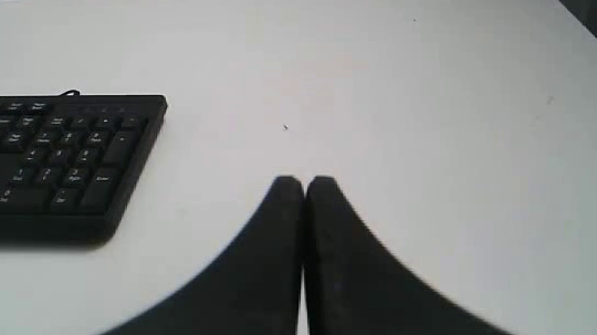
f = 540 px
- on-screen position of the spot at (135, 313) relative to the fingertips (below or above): Below
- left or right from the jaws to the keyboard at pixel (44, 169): Left
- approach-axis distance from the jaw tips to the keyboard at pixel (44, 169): 20.6 centimeters
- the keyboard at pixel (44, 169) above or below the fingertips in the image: Above
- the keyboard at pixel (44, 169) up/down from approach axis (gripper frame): 9.2 centimeters down
